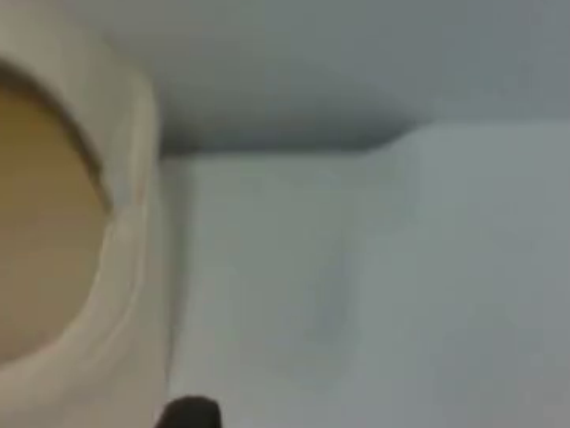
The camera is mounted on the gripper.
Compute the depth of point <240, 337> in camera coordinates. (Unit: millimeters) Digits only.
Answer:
606
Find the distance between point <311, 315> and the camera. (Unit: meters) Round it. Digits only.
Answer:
0.61
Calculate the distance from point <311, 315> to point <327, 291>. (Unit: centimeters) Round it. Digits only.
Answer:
2
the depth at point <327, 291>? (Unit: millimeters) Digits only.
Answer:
622
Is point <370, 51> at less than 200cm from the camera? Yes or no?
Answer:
yes
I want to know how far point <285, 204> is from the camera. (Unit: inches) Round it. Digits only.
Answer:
27
